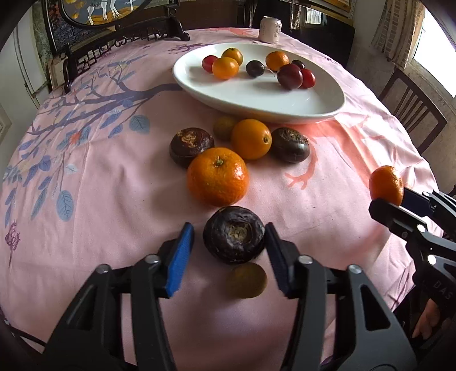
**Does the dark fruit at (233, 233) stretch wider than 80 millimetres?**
no

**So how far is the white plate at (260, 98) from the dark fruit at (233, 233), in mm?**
174 millimetres

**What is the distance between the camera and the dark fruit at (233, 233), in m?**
0.104 metres

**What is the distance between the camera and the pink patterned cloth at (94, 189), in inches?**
5.3 inches

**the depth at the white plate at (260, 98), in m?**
0.204 metres

